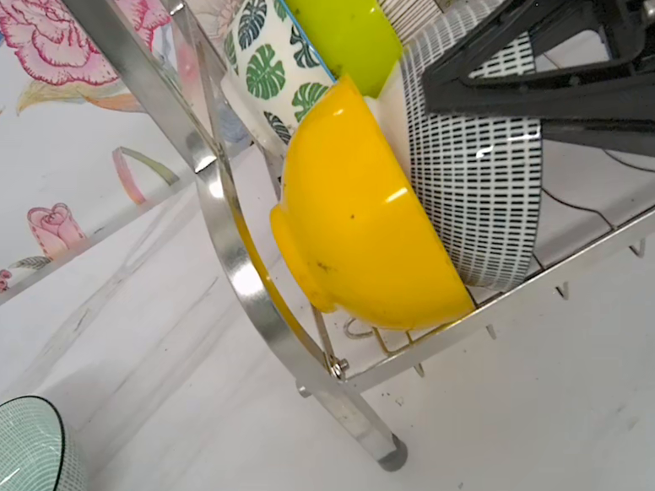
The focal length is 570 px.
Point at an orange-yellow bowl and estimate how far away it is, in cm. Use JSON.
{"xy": [362, 230], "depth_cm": 20.7}
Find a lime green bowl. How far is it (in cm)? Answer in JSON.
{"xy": [339, 15], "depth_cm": 28.7}
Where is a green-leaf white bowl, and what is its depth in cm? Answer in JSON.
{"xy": [265, 67], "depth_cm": 29.3}
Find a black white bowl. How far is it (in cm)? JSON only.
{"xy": [476, 186], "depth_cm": 19.5}
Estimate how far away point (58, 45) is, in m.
0.474
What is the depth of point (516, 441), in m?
0.270
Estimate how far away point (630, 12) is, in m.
0.165
